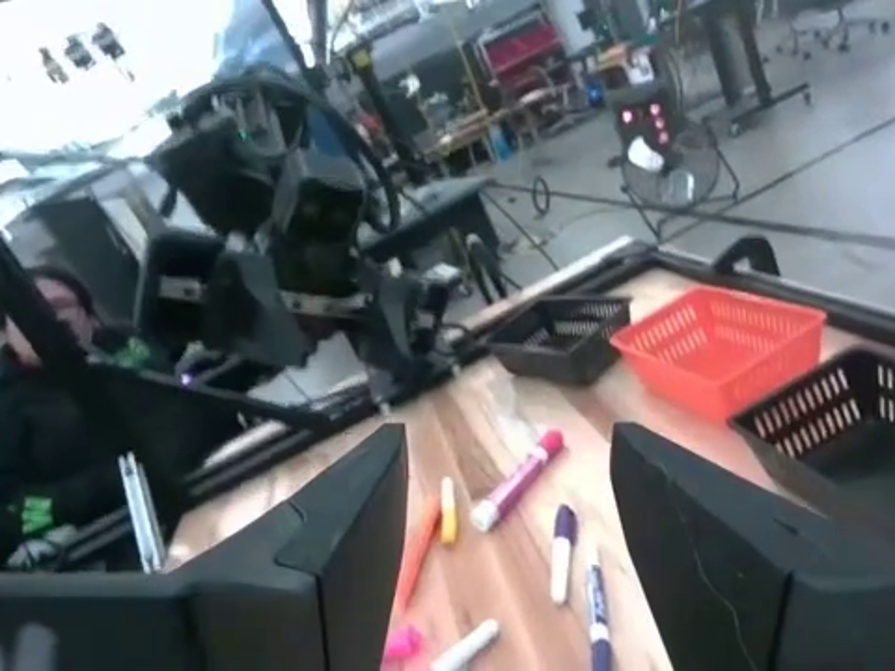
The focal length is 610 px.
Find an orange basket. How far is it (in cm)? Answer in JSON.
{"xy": [724, 343], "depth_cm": 58.1}
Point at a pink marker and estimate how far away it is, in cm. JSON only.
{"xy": [493, 509], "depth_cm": 50.4}
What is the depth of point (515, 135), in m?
4.748
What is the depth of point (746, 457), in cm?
44.9
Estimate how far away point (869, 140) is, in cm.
328.1
